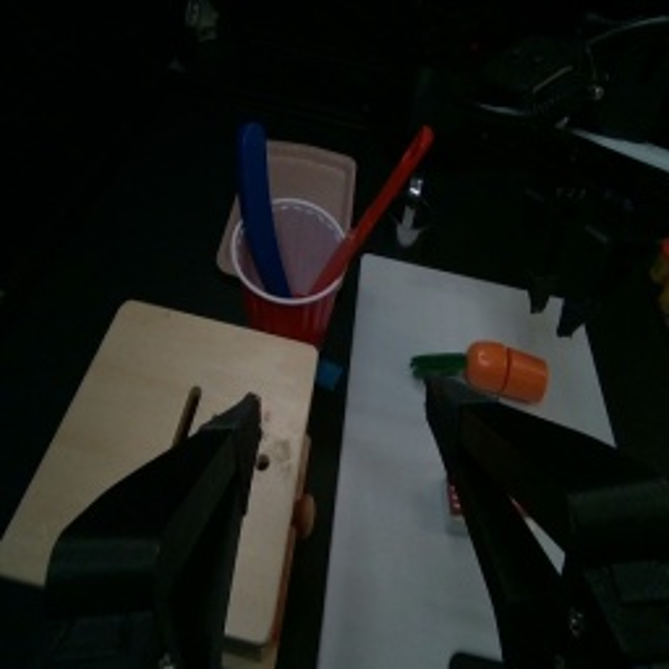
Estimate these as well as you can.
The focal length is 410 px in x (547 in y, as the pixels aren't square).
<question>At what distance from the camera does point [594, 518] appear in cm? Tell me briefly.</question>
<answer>Estimated at 7.2cm.</answer>
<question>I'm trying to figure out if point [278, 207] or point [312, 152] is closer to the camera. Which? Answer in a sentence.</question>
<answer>The closer one is point [278, 207].</answer>
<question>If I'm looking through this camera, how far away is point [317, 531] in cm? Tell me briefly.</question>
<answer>Depth: 32.2cm.</answer>
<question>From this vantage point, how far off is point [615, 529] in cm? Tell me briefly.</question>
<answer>Approximately 7.2cm.</answer>
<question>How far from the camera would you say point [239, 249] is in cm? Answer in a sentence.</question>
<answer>I'd estimate 32.7cm.</answer>
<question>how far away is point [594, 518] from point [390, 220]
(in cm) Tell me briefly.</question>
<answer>About 43.2cm.</answer>
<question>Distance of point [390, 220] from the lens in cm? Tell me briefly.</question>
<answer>48.4cm from the camera.</answer>
